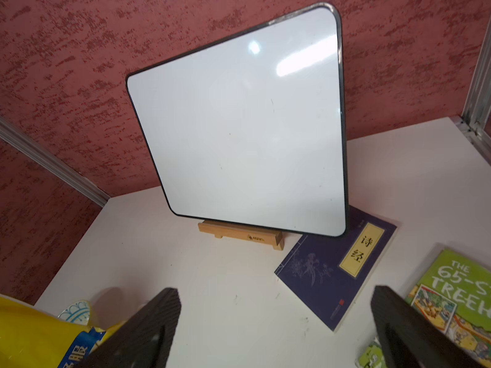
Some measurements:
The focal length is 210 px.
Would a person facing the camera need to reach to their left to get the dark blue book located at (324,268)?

Yes

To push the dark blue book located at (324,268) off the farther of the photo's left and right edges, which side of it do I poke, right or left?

Right

